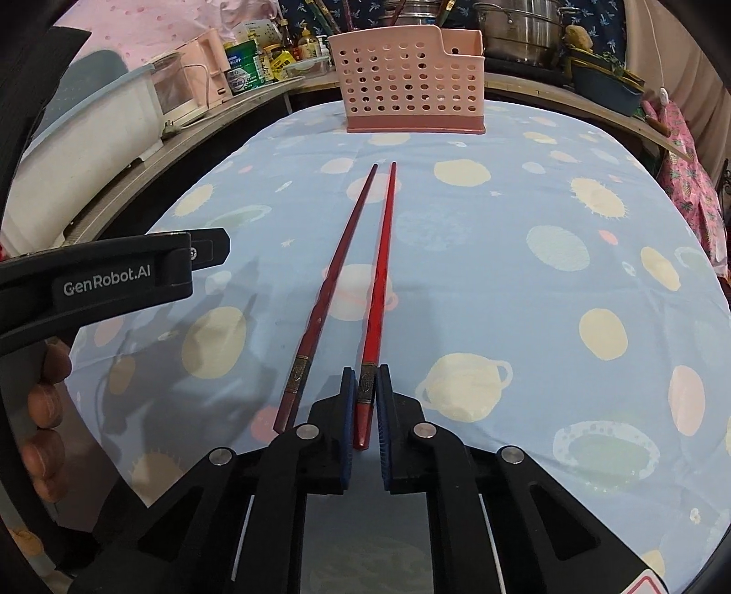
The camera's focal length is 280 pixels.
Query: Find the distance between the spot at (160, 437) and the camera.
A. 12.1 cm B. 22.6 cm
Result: A.
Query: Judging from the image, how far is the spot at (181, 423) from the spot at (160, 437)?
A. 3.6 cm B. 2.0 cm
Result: B.
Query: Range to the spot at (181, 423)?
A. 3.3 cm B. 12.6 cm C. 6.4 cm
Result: B.
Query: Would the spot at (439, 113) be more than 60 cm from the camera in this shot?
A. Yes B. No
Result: B.
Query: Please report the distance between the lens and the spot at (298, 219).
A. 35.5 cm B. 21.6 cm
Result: B.
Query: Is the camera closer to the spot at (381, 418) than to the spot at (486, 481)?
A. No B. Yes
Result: A.
